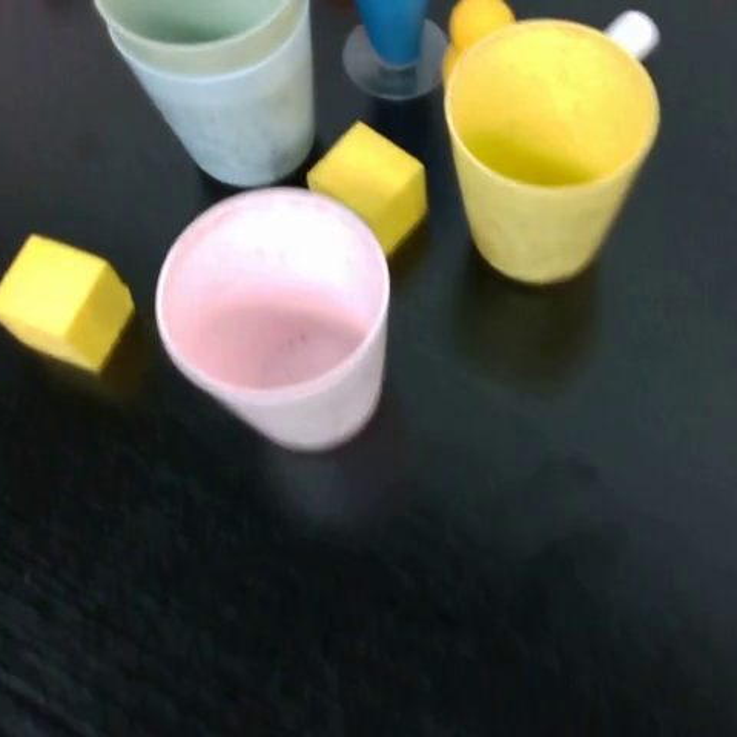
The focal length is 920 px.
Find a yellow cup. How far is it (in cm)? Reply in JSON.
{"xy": [553, 115], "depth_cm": 43.5}
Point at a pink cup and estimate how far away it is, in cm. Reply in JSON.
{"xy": [274, 283], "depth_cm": 37.2}
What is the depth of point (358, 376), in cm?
34.1
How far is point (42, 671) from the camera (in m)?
0.366
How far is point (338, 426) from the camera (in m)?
0.382
